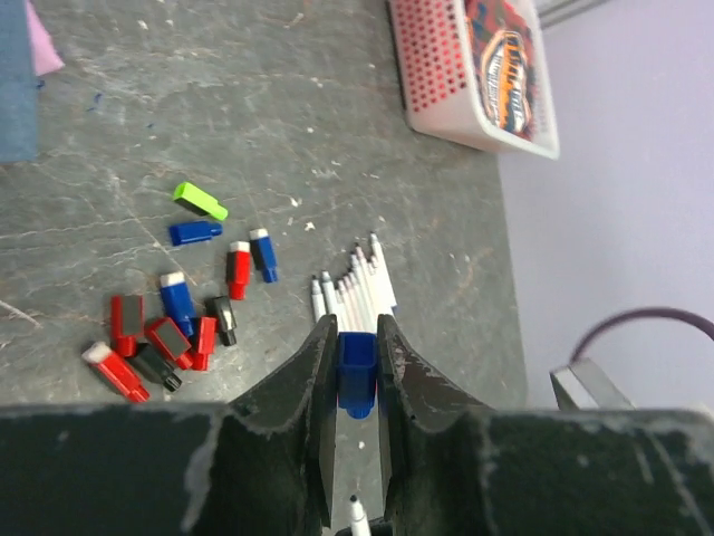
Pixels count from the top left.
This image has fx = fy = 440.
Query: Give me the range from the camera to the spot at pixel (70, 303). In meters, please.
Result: The camera is 0.228m from the spot at pixel (70, 303).
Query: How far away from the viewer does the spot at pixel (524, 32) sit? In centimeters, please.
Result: Around 62.2cm.
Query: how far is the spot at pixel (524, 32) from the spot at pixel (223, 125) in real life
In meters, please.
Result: They're about 0.508m apart.
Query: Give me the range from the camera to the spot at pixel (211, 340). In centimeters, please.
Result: It's roughly 27.6cm from the lens.
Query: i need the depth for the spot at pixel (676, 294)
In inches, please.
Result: About 26.2in.
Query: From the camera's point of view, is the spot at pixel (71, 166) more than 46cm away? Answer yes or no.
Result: No
